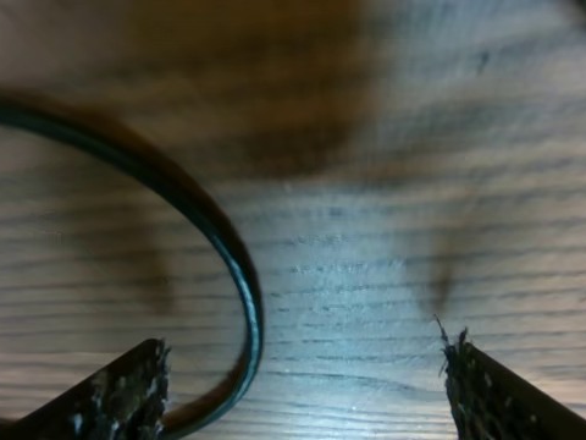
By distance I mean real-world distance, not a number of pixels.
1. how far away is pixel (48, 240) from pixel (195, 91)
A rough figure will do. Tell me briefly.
Somewhere around 53 millimetres.
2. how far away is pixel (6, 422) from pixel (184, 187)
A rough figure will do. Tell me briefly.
Somewhere around 110 millimetres.
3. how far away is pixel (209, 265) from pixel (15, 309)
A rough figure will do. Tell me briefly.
Somewhere around 56 millimetres.
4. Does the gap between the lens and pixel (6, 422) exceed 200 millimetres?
No
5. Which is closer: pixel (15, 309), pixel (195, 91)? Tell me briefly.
The nearer one is pixel (195, 91).
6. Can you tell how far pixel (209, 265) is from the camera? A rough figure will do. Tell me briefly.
Maybe 97 millimetres.
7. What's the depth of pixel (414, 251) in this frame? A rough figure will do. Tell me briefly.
The depth is 92 millimetres.
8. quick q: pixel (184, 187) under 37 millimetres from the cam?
No
